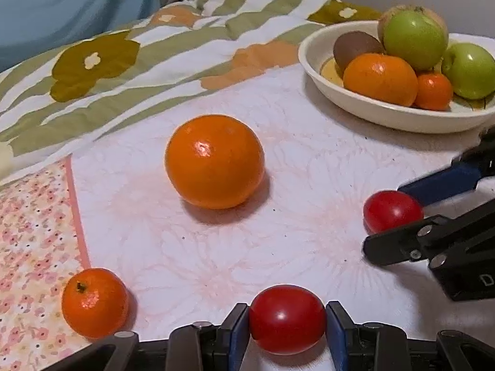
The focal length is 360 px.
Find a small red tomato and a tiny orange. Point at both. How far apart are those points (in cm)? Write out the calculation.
Small red tomato: at (288, 318), depth ≈ 13.8 cm
Tiny orange: at (94, 299), depth ≈ 15.9 cm
Difference across the image ≈ 9.8 cm
Depth difference = 15.9 - 13.8 = 2.1 cm
Distance = √(difference across the image² + depth difference²) = √(9.8² + 2.1²) = 10.0 cm
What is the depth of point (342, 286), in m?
0.190
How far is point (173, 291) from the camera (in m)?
0.192
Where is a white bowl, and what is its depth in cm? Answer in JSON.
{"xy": [314, 53], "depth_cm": 31.3}
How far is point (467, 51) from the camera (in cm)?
26.0
